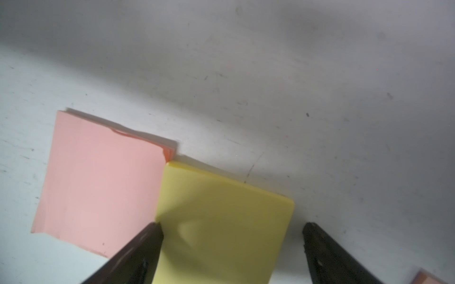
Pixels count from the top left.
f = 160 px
Prompt: Which direction, right or left, is a sideways-moving arm going if it passes over the pink note seen at (98, 202) before the yellow sticky note seen at (225, 220)?
Response: right

Prompt: In this photo, which way should my eyes move to go from the yellow sticky note seen at (225, 220) to the pink note seen at (98, 202), right or left?
Response: left

